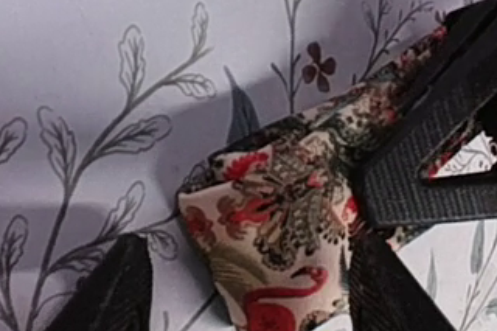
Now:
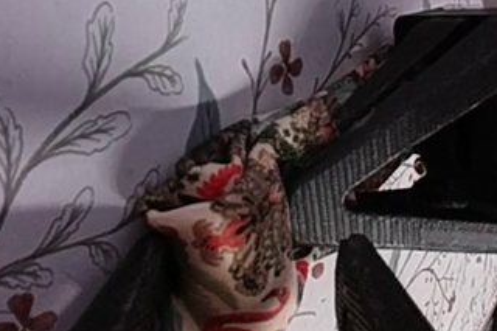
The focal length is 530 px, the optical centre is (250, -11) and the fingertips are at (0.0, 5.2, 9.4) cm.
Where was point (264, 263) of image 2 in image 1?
[293, 241]
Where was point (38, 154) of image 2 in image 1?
[90, 154]
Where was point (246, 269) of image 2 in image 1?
[271, 244]
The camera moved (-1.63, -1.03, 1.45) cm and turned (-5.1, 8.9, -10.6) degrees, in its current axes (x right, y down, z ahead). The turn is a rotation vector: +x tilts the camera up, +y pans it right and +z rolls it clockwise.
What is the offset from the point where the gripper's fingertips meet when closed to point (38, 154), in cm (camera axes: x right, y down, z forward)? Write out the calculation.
Same point in image 1: (90, 154)
Lens distortion: significant, but it mostly cancels in the depth
Corrected for the turn = (90, 154) rotated by (5.1, -8.9, 10.6) degrees = (-25, 72)
Shift in y = 72 − 154 = -82 px
Pixels from centre = 72 − (-11) = 83 px
Depth = (focal length × move down − pixels from centre × move ahead) ÷ shift = (530 × (-1.03) − 83 × 1.45) ÷ (-82) = (-545.9 − 120.35) ÷ (-82) = -666.25 ÷ (-82) = 8.1 cm
Right of the camera ≈ -3.6 cm
Down from the camera ≈ 2.8 cm
From the fingertips = (right, down, depth) − fingertips = (-3.6, 2.8, 8.1) − (0.0, 5.2, 9.4) = (-3.6, -2.4, -1.3) cm
If I closed now, would that point be between the fingertips? no
